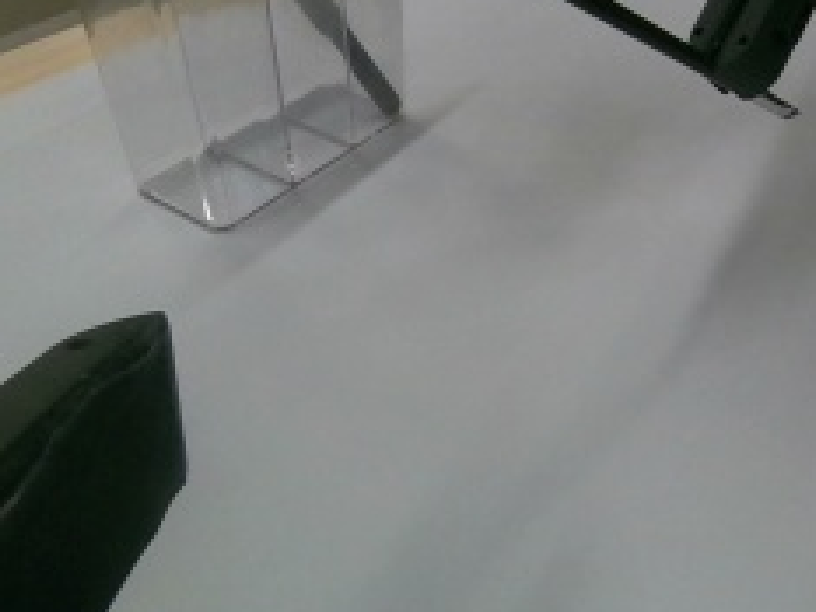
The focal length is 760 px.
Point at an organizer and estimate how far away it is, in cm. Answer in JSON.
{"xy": [243, 33], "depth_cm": 27.8}
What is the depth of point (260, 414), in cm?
24.4
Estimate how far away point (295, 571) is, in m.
0.204
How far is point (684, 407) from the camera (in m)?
0.249
